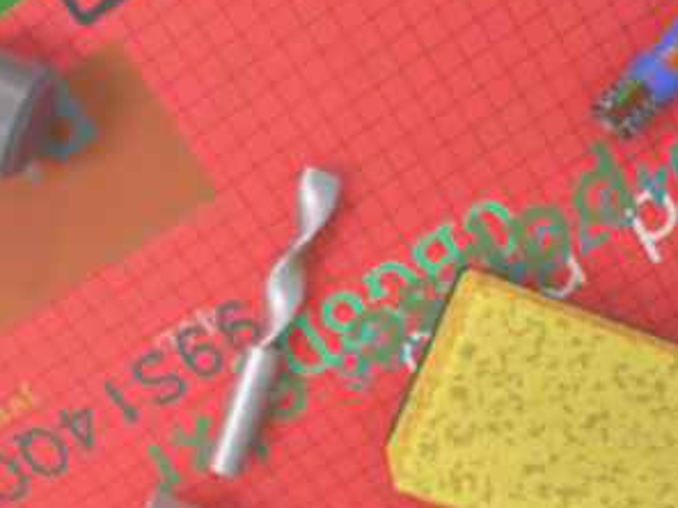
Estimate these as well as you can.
Question: Say whether the sponge at pixel (x=585, y=431) is located less than 20 inches from the camera that shot this. Yes or no?
Answer: Yes

Question: Find the depth of pixel (x=115, y=305).
Answer: The z-distance from the camera to pixel (x=115, y=305) is 10.7 inches.

Question: what depth is pixel (x=365, y=172) at
Answer: Pixel (x=365, y=172) lies at roughly 10.6 inches from the camera.

